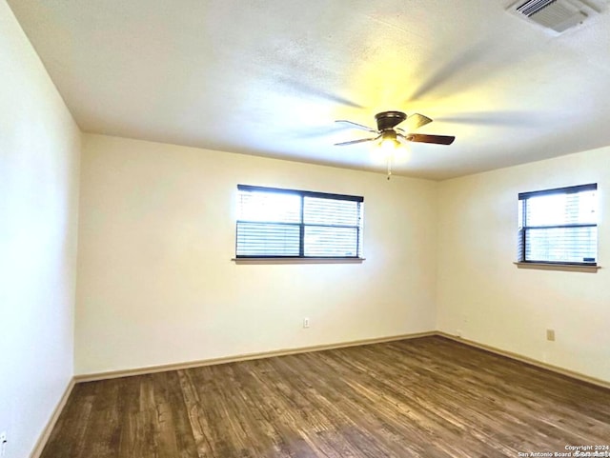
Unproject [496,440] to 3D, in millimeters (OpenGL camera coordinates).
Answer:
(1363, -1509, -2508)

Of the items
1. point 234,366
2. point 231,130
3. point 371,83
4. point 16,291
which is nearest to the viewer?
point 16,291

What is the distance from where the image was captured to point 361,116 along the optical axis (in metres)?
2.94

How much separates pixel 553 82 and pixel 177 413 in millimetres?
3604

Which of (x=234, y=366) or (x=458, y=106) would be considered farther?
(x=234, y=366)

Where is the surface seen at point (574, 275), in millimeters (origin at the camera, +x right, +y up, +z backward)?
(2990, -519, -3906)

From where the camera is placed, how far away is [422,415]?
2.88 metres

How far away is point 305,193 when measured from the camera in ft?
15.3

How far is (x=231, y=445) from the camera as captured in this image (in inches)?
95.0

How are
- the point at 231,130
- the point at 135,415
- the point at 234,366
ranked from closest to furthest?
1. the point at 135,415
2. the point at 231,130
3. the point at 234,366

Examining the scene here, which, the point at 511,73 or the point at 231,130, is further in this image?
the point at 231,130

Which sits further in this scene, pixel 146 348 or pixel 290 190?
pixel 290 190

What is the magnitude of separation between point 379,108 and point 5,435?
119 inches

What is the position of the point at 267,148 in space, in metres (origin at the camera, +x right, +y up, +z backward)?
(-0.42, 0.91, -3.93)

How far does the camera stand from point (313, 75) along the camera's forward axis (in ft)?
7.29

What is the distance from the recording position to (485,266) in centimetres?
491

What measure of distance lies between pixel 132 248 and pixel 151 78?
1998 millimetres

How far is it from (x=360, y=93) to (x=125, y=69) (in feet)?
5.05

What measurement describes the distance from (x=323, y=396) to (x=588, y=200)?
3.51 metres

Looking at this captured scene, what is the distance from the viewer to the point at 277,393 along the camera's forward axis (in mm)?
3256

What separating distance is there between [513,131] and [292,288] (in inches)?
117

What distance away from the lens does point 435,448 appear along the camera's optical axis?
241cm

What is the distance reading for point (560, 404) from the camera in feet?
10.2
